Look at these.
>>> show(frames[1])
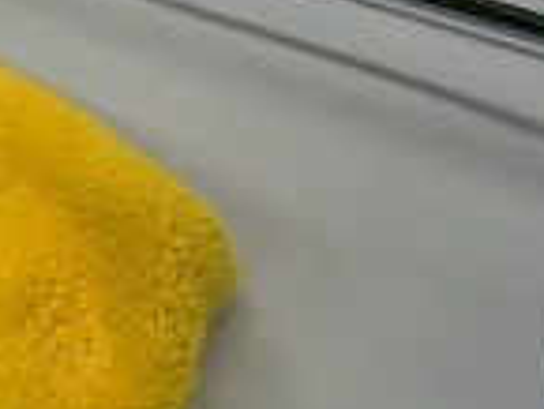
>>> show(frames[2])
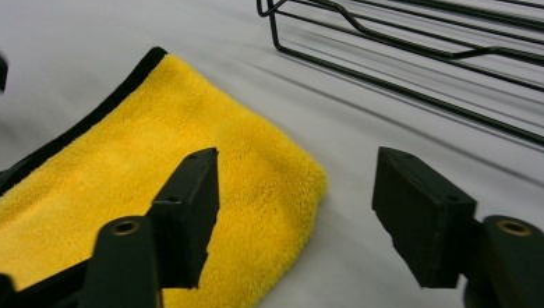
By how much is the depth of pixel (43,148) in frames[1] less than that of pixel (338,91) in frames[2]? 54 millimeters.
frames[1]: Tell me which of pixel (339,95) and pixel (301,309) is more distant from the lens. Pixel (339,95).
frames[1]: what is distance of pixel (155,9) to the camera Approx. 198 millimeters.
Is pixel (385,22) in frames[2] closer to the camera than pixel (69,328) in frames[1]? No.
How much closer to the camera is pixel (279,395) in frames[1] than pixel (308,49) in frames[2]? 93 millimeters.
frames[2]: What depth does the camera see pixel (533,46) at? Approx. 204 millimeters.
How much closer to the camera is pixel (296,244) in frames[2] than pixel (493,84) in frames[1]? 41 millimeters.
